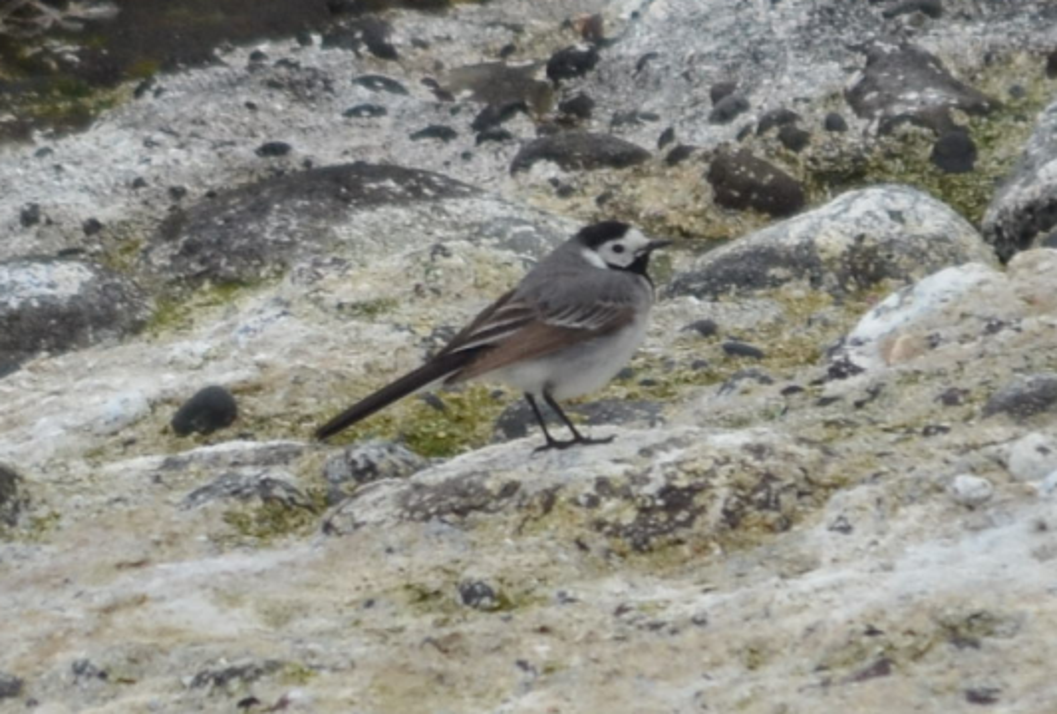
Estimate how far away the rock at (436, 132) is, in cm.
1271.9
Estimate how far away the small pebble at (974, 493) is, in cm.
622.7
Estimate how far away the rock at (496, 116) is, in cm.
1288.3
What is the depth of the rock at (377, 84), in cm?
1335.2
